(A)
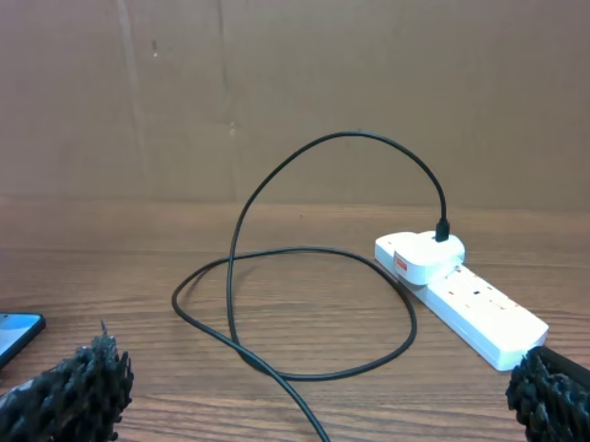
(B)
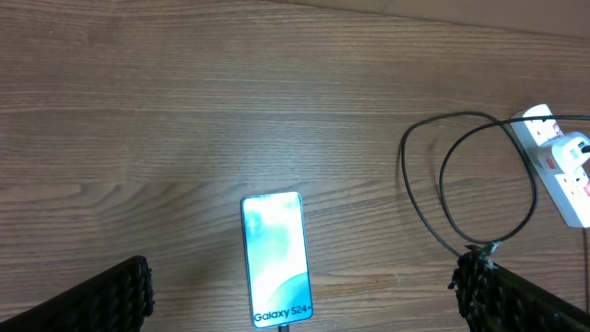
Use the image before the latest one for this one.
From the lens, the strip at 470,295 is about 14 in away.
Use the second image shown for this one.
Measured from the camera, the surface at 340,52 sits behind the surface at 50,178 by 4 in.
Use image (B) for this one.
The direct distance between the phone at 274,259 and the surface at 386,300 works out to 7 in.
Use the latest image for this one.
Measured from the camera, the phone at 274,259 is 14 in away.
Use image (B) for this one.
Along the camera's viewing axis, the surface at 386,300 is 16 in out.
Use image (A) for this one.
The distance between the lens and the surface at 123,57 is 23 in.
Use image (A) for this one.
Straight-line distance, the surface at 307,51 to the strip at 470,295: 15 in.
